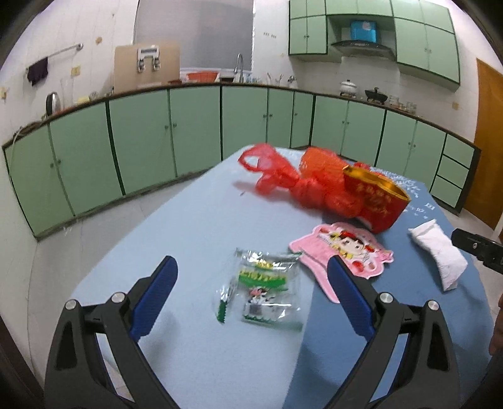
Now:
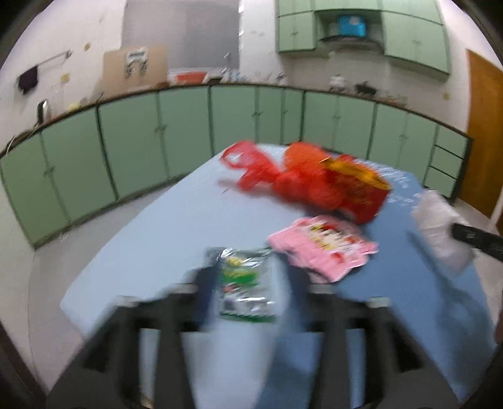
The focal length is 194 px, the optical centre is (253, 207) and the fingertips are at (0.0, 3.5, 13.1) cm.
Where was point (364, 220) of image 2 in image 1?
[380, 229]
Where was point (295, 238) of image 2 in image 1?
[317, 245]
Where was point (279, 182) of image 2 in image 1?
[297, 187]
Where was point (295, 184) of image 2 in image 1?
[314, 191]
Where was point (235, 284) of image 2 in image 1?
[262, 288]
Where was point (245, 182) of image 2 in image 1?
[262, 186]
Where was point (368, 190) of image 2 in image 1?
[387, 199]
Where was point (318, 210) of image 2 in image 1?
[336, 218]
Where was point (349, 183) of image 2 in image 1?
[369, 192]
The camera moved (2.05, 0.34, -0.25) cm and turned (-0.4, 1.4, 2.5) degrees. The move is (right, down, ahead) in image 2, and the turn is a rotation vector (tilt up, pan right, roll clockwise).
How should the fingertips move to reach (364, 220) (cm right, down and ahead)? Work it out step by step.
Same point in image 1: (380, 229)
Lens distortion: too large to triangulate
Depth ≈ 22.7 cm
Right of the camera ≈ 14.6 cm
Down from the camera ≈ 1.8 cm
From the fingertips = (right, down, depth) − fingertips = (14.6, 1.8, 22.7) − (0.0, 3.5, 13.1) = (14.6, -1.7, 9.6) cm
Between the fingers? no
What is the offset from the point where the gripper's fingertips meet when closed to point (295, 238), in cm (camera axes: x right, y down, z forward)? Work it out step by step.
Same point in image 1: (317, 245)
Lens distortion: too large to triangulate
Depth ≈ 21.1 cm
Right of the camera ≈ 4.7 cm
Down from the camera ≈ 3.5 cm
From the fingertips = (right, down, depth) − fingertips = (4.7, 3.5, 21.1) − (0.0, 3.5, 13.1) = (4.7, 0.0, 8.0) cm
Between the fingers? no
